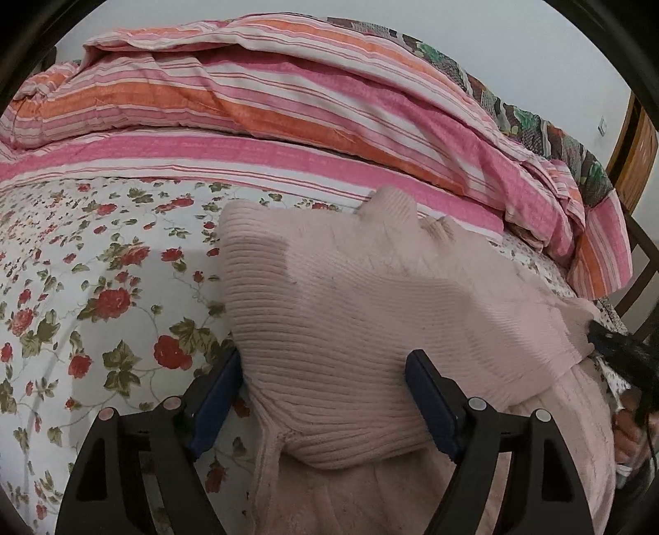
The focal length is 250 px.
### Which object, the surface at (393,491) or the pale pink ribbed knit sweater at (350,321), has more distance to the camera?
pale pink ribbed knit sweater at (350,321)

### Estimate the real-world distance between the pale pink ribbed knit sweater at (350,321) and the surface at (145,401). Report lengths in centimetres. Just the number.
10.1

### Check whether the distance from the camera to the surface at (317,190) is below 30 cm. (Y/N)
Y.

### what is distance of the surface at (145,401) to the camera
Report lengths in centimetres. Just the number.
7.6

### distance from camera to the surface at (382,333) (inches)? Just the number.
4.8

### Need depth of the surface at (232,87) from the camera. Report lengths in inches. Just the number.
8.3

